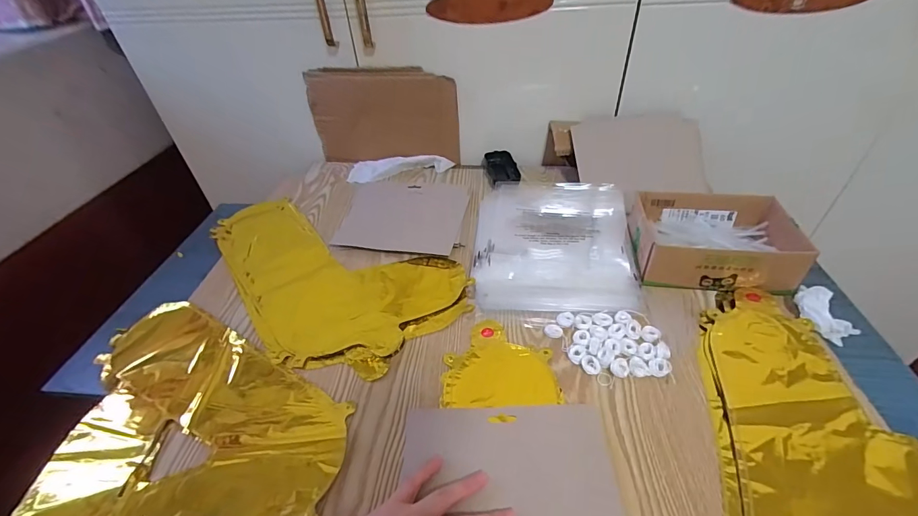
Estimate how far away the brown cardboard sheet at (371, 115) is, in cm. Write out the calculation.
Endpoints: (311, 115), (458, 115)
Physical span: about 27.6 cm
Span in pixels = 458 - 311 = 147 px
Focal length: about 390 px
Depth = focal length * physical span / span in pixels = 390 * 27.6 / 147 = 73.2 cm
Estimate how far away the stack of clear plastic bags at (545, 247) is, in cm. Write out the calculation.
Endpoints: (470, 269), (635, 271)
Physical span: about 24.6 cm
Span in pixels = sqrt((635 - 470)^2 + (271 - 269)^2) = 165 px
Depth = focal length * physical span / span in pixels = 390 * 24.6 / 165 = 58.1 cm
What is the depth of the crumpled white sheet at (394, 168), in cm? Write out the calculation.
Endpoints: (347, 176), (454, 162)
Physical span: about 20.6 cm
Span in pixels = sqrt((454 - 347)^2 + (176 - 162)^2) = 108 px
Depth = focal length * physical span / span in pixels = 390 * 20.6 / 108 = 74.4 cm
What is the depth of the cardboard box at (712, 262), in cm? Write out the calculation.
Endpoints: (629, 237), (817, 248)
Physical span: about 25.3 cm
Span in pixels = sqrt((817 - 629)^2 + (248 - 237)^2) = 188 px
Depth = focal length * physical span / span in pixels = 390 * 25.3 / 188 = 52.5 cm
